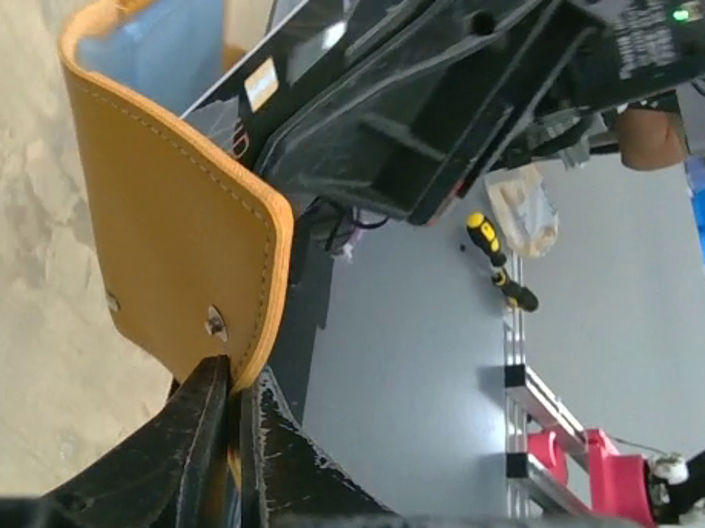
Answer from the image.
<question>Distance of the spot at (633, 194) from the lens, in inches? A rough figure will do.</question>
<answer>113 in.</answer>
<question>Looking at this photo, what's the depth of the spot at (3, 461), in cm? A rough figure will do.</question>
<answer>27 cm.</answer>
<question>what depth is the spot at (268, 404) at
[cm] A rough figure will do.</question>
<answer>11 cm.</answer>
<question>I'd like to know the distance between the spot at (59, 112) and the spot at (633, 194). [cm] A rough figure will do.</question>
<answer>286 cm.</answer>
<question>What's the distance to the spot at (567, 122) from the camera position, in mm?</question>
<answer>332 mm.</answer>
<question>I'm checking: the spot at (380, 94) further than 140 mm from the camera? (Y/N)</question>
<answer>Y.</answer>
